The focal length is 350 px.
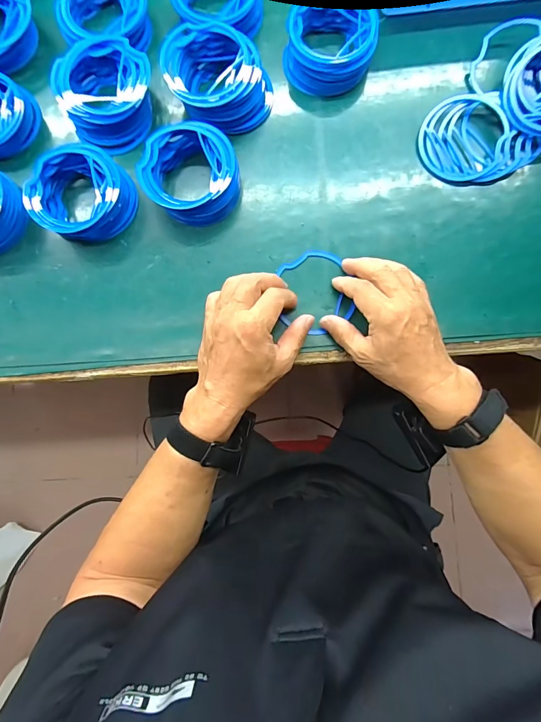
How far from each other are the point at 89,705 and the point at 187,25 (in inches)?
23.17

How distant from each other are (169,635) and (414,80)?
0.592m

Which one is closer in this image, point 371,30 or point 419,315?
point 419,315

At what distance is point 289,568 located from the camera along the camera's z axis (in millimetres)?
277

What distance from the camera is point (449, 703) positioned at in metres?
0.174

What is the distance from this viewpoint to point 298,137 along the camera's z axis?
0.406 meters

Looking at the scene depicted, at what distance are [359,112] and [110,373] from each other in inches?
16.33

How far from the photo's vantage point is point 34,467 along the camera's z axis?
1.187 metres

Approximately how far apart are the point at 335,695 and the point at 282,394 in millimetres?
1018

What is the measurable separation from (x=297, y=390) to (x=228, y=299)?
859mm

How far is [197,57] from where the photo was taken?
400 mm

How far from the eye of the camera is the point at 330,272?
0.391 metres

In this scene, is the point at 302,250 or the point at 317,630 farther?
the point at 302,250

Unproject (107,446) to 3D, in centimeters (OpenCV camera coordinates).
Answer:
(-60.3, 31.8, 129.7)

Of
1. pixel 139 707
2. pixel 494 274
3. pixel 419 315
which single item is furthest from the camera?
pixel 494 274

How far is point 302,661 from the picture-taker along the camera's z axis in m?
0.193

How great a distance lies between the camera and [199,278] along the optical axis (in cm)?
38.7

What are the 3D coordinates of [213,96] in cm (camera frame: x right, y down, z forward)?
(-6.1, -28.5, 37.7)

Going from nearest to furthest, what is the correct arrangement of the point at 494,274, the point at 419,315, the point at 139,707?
1. the point at 139,707
2. the point at 419,315
3. the point at 494,274

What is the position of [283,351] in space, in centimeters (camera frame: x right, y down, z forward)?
(1.3, -0.9, 34.8)

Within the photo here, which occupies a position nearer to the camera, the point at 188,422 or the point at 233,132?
the point at 188,422

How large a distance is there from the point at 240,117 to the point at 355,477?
487 millimetres

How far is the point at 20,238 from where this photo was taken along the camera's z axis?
0.402 metres
